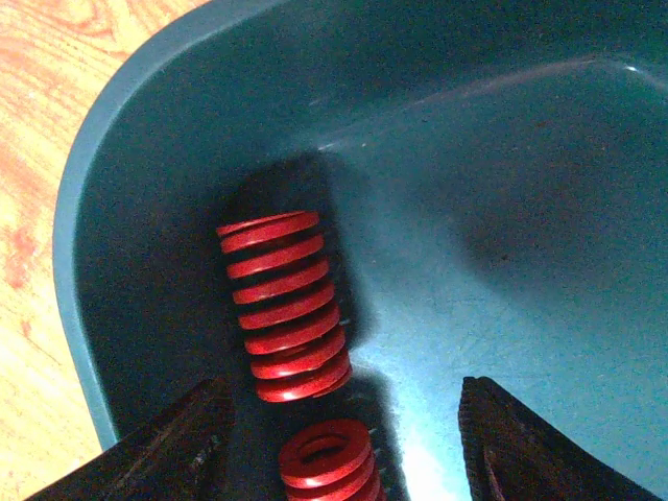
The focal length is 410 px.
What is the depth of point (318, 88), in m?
0.10
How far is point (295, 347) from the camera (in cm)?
11.2
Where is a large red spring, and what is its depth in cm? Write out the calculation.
Pixel: (279, 266)
Endpoints: (266, 217), (306, 397)
Apparent span = √((306 - 266)² + (397 - 217)²) = 184 px
Physical span ≈ 5.0 cm
Depth = focal length × physical span / apparent span = 410 × 5.0 / 184 = 11.1 cm
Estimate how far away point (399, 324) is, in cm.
13.1
